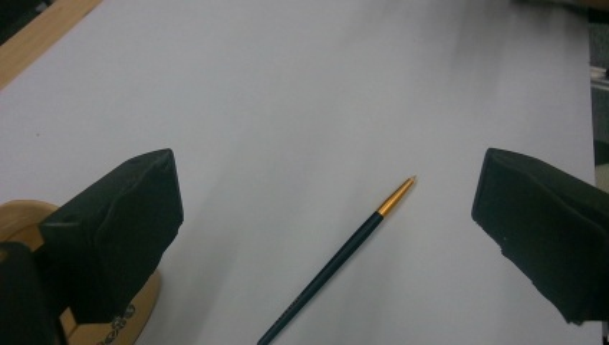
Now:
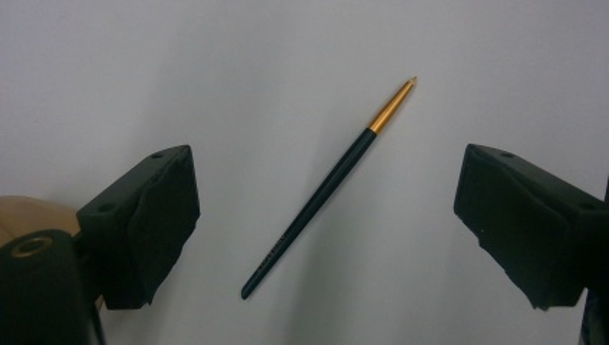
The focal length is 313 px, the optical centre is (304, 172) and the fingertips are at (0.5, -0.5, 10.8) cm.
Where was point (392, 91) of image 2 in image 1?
[396, 185]
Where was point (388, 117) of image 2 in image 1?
[393, 204]
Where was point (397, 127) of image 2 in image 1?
[401, 214]
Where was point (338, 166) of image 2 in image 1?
[351, 239]
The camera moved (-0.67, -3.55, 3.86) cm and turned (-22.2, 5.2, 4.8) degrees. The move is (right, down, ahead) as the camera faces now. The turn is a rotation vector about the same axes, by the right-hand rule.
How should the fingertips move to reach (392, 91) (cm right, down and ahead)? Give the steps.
In image 1: (396, 185)
Lens distortion: small
Corrected for the turn = (396, 185) rotated by (22.2, -5.2, -4.8) degrees = (366, 53)
Disparity in y = 53 − 91 = -38 px
Pixels from centre = 53 − 172 = -119 px
Depth = (focal length × move down − pixels from centre × move ahead) ÷ disparity = (313 × (-3.55) − (-119) × 3.86) ÷ (-38) = (-1111.15 − (-459.34)) ÷ (-38) = -651.81 ÷ (-38) = 17.2 cm
Right of the camera = (x − centre x) × depth ÷ focal length = (392 − 304) × 17.2 ÷ 313 = 4.8 cm
Down from the camera = (y − centre y) × depth ÷ focal length = (91 − 172) × 17.2 ÷ 313 = -4.5 cm
Offset = (right, down, depth) − fingertips = (4.8, -4.5, 17.2) − (0.5, -0.5, 10.8) = (4.3, -4.0, 6.4) cm
Between the fingers? no
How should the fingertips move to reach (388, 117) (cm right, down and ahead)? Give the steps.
In image 1: (393, 204)
Lens distortion: small
Corrected for the turn = (393, 204) rotated by (22.2, -5.2, -4.8) degrees = (363, 74)
Disparity in y = 74 − 117 = -43 px
Pixels from centre = 74 − 172 = -98 px
Depth = (focal length × move down − pixels from centre × move ahead) ÷ disparity = (313 × (-3.55) − (-98) × 3.86) ÷ (-43) = (-1111.15 − (-378.28)) ÷ (-43) = -732.87 ÷ (-43) = 17.0 cm
Right of the camera = (x − centre x) × depth ÷ focal length = (388 − 304) × 17.0 ÷ 313 = 4.6 cm
Down from the camera = (y − centre y) × depth ÷ focal length = (117 − 172) × 17.0 ÷ 313 = -3.0 cm
Offset = (right, down, depth) − fingertips = (4.6, -3.0, 17.0) − (0.5, -0.5, 10.8) = (4.1, -2.5, 6.2) cm
Between the fingers? no
